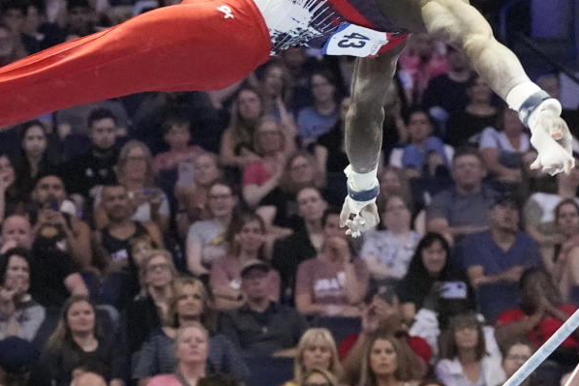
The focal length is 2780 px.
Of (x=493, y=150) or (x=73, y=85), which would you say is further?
(x=493, y=150)

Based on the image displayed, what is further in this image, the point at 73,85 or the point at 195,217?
the point at 195,217

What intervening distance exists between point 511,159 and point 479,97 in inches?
38.0

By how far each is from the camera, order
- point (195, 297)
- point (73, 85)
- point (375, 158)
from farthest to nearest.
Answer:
1. point (195, 297)
2. point (375, 158)
3. point (73, 85)

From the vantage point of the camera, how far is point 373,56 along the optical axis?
9160 mm

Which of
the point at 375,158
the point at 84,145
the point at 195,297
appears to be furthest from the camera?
the point at 84,145

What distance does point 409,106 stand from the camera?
18.3 m

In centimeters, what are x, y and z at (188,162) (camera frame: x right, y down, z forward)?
(-60, -18, 1658)

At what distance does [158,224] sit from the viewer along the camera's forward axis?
51.3ft

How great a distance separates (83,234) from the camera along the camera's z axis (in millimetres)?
15105

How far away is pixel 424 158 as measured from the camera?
1772 centimetres

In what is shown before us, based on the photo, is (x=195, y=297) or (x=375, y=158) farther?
(x=195, y=297)

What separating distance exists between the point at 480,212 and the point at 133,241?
2499mm

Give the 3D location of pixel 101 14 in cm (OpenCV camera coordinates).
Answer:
(-128, -121, 1891)

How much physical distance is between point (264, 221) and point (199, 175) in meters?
0.48

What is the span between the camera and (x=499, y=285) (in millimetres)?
15475

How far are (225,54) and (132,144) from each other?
7.80 m

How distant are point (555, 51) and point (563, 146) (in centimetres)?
1518

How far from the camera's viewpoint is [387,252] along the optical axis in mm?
15823

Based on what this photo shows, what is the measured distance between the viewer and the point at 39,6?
1932 cm

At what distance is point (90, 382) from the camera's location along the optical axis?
12.9m

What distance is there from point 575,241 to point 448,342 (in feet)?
6.41

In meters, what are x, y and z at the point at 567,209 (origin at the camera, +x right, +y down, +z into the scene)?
(1.62, 0.10, 16.24)
